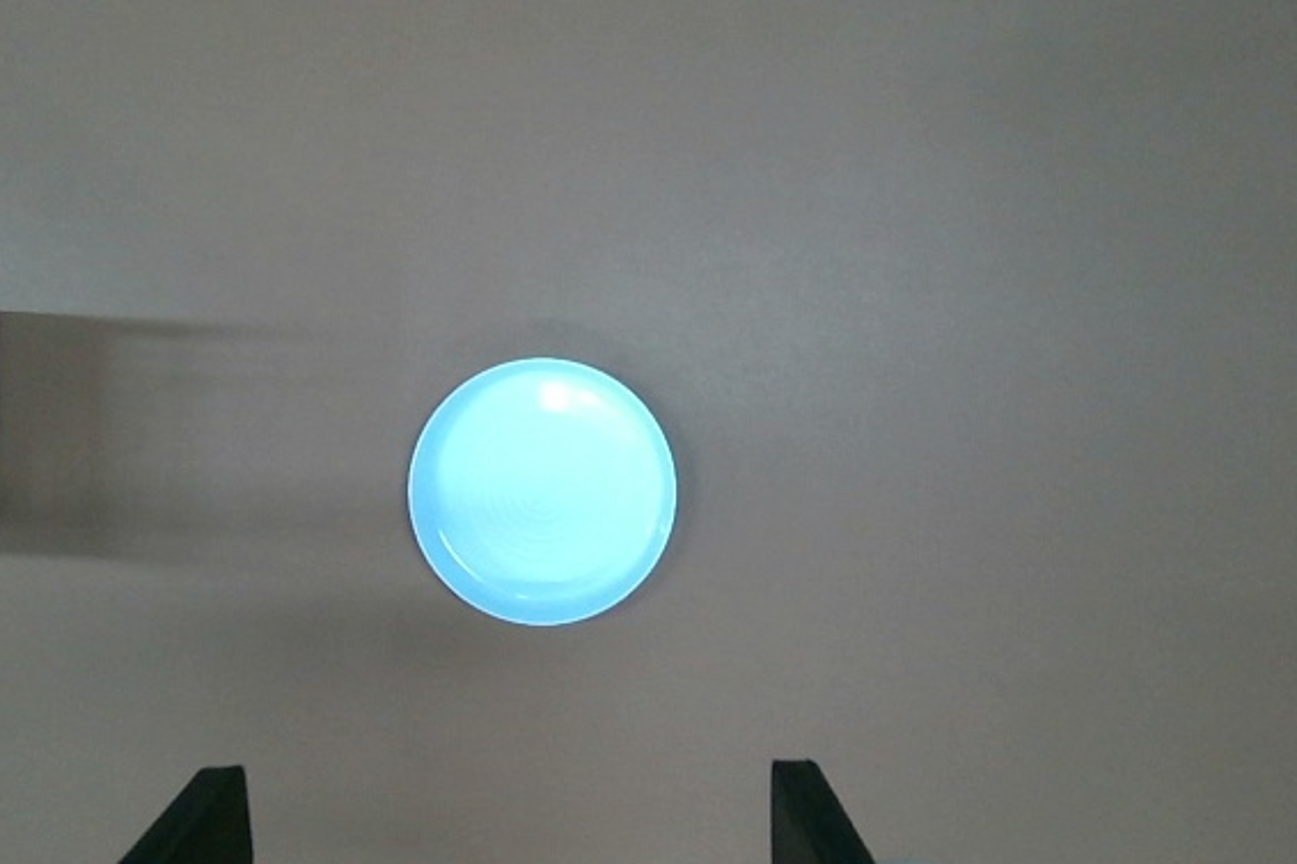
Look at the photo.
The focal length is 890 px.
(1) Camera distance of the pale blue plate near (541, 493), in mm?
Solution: 627 millimetres
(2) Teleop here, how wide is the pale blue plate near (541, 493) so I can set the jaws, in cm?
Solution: 18.5 centimetres
